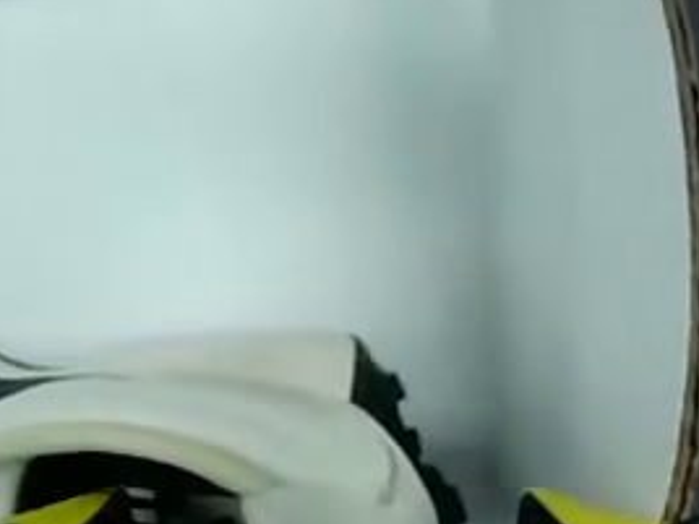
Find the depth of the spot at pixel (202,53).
The spot at pixel (202,53) sits about 181 mm away.
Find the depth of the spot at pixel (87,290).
The spot at pixel (87,290) sits about 173 mm away.
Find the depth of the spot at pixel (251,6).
The spot at pixel (251,6) sits about 183 mm away.
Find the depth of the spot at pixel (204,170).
The spot at pixel (204,170) sits about 178 mm away.
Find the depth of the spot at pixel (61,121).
The spot at pixel (61,121) sits about 177 mm away.
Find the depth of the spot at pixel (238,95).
The spot at pixel (238,95) sits about 180 mm away.
